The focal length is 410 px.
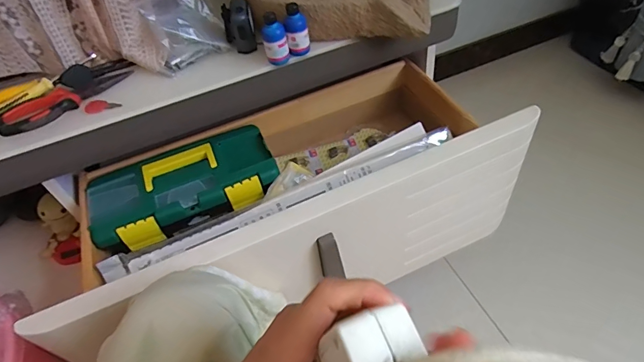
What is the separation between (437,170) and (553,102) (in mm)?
862

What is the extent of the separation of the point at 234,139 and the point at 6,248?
0.503 m

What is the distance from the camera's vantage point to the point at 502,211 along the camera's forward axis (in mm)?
619

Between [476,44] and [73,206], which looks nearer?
[73,206]

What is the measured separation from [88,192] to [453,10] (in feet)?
1.842

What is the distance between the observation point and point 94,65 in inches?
21.60

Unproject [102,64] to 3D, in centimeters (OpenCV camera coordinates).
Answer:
(-29.4, -15.6, 55.7)

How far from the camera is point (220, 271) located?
1.344 feet

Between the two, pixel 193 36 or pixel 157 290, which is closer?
pixel 157 290

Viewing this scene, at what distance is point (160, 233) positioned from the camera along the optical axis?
0.547 metres

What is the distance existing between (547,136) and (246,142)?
0.936 meters

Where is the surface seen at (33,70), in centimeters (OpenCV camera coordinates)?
(-37.2, -14.2, 53.9)

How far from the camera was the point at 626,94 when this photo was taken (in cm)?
102.1

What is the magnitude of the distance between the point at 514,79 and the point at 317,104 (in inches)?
29.55

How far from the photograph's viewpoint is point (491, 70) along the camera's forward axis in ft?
3.786

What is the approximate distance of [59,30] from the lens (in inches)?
19.87

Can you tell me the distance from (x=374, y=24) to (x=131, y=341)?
0.423 metres

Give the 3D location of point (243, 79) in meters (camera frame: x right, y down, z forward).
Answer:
(-0.098, -0.126, 0.511)

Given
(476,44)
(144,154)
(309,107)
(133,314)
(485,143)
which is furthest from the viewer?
(476,44)

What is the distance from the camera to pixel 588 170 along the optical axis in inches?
43.25

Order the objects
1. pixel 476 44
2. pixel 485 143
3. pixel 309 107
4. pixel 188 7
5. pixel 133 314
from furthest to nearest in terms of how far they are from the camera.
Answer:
pixel 476 44 → pixel 309 107 → pixel 188 7 → pixel 485 143 → pixel 133 314

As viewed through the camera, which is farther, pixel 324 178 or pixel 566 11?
pixel 566 11

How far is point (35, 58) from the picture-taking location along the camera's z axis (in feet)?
1.730
